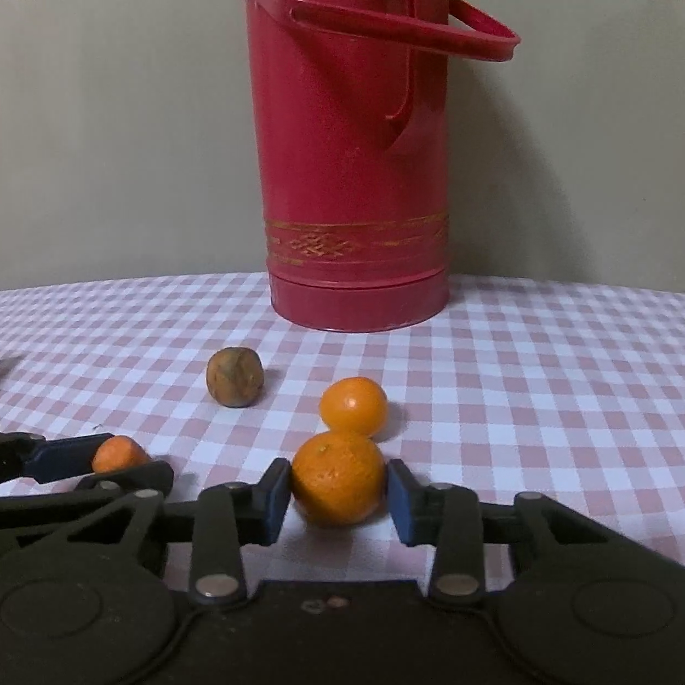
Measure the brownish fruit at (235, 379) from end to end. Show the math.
True size ≈ 3.4 cm
Opposite edges: (235, 347), (235, 407)
Size in the image = 407 - 347 = 60 px
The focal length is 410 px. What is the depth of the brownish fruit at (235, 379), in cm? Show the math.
Distance from the camera = focal length × true size / size in the image = 410 × 3.4 / 60 = 23.2 cm
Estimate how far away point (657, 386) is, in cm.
21.5
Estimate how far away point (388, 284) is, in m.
0.277
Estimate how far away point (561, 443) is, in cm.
18.7
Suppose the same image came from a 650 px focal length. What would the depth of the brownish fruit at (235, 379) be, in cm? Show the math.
Distance from the camera = focal length × true size / size in the image = 650 × 3.4 / 60 = 36.8 cm
